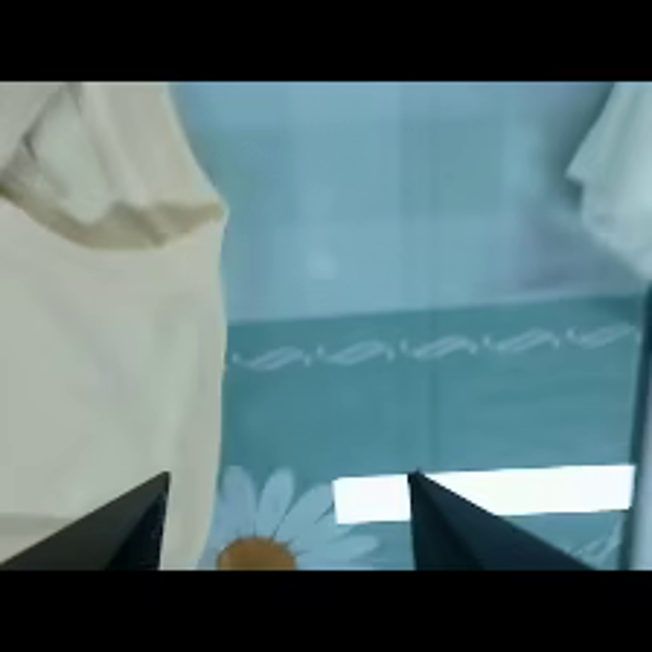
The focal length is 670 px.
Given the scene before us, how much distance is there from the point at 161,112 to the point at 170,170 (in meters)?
0.02

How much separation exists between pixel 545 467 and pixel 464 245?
0.12 meters

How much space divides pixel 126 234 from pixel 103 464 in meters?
0.11

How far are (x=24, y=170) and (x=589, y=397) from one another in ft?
0.85

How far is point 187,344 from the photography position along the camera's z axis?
10.99 inches

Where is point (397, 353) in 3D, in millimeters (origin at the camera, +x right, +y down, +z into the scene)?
(50, -4, 291)

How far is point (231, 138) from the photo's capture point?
24.7 cm

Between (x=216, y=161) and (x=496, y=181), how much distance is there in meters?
0.11

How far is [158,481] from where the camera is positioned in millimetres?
185

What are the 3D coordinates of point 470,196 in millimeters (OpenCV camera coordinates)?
(75, -67, 266)

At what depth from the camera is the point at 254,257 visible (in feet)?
0.87

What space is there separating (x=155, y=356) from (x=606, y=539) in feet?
0.81

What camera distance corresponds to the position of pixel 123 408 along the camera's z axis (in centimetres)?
29.0

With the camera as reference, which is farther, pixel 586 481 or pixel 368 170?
pixel 586 481

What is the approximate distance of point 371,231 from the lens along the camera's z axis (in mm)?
267

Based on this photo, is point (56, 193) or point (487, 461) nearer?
point (56, 193)

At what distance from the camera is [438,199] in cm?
26.5

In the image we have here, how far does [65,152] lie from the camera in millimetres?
243

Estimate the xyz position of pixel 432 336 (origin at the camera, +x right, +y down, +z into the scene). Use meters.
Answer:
(0.065, -0.012, 0.289)

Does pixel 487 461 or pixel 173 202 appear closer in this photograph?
pixel 173 202

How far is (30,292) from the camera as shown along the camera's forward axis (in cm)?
26.4
